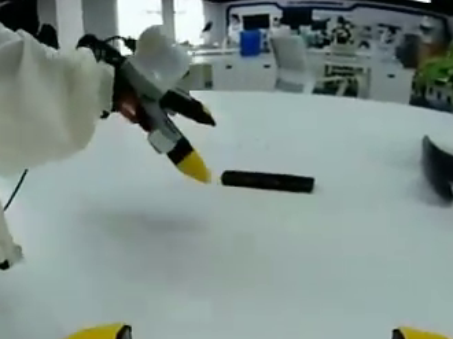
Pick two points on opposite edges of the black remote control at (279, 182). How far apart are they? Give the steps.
True size ≈ 14.7 cm
Edge pixels: (221, 177), (313, 185)
Size in pixels = √((313 − 221)² + (185 − 177)²) = 92 px
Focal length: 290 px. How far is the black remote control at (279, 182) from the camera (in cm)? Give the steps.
Depth = focal length × true size / size in pixels = 290 × 14.7 / 92 = 46.3 cm
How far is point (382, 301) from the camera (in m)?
0.25
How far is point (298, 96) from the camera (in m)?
1.03
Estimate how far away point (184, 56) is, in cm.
29.8
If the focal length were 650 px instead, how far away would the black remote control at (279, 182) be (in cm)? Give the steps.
Depth = focal length × true size / size in pixels = 650 × 14.7 / 92 = 103.9 cm
